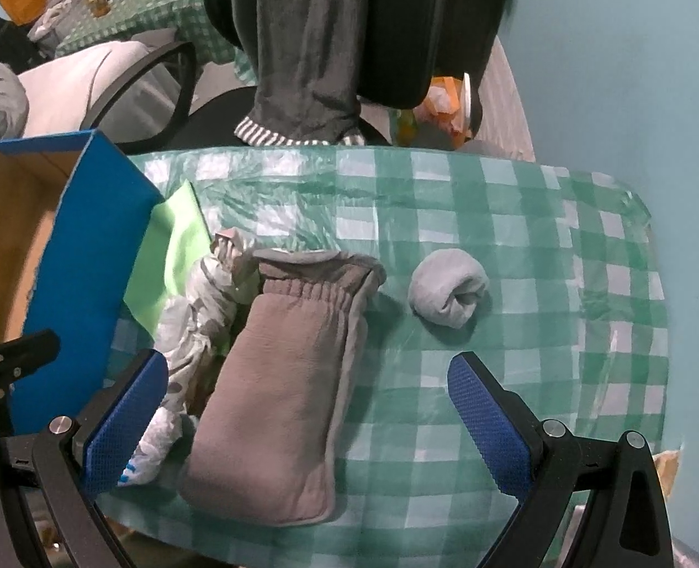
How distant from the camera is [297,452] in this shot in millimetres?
195

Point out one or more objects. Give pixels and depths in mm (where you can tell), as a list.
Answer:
- rolled grey sock (448, 294): 219 mm
- black office chair (376, 1): 352 mm
- green checked table (514, 233): 279 mm
- flat grey-brown pouch (288, 388): 187 mm
- light blue wall (624, 67)

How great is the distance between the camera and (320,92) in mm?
507

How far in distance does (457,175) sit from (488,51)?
83.9cm

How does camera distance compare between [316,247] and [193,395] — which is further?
[316,247]

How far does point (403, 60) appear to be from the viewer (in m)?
0.395

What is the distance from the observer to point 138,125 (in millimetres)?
906

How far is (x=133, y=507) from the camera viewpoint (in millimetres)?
217

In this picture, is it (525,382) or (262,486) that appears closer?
(262,486)

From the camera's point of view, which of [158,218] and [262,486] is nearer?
[262,486]

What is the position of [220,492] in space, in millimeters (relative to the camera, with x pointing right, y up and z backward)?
(-80, -140, -183)

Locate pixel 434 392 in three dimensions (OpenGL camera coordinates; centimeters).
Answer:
(6.7, -8.3, -24.8)

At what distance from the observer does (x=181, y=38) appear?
42.05 inches

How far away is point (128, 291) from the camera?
0.269 metres

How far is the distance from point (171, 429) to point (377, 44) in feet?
1.740

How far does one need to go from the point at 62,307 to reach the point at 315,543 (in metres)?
0.269

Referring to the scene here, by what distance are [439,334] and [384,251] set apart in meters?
0.080

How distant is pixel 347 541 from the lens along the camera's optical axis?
0.216 meters
